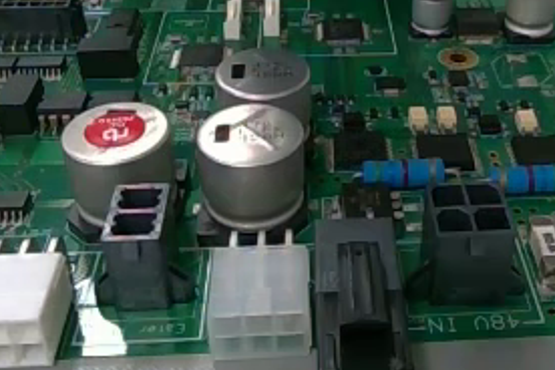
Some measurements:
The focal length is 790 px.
How wide is the capacitor tops at pixel [258, 139], for grasping purposes (centimetres)?
=> approximately 1.7 cm
